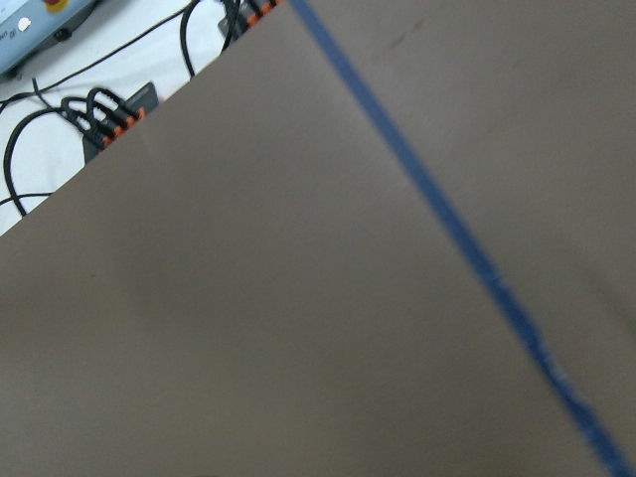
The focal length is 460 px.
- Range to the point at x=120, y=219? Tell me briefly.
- I'd say 12.5 inches.
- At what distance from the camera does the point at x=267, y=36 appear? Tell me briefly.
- Its depth is about 12.2 inches.
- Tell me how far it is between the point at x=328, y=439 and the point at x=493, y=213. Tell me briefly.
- Just about 5.9 inches.
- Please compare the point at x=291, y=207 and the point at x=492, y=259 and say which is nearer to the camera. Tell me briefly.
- The point at x=492, y=259 is closest.
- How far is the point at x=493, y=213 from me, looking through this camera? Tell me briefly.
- Somewhere near 9.5 inches.
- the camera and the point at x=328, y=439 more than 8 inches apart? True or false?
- true
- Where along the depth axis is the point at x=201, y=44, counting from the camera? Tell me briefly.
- Maybe 17.9 inches.
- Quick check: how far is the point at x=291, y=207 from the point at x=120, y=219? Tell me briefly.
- Just about 5.0 inches.
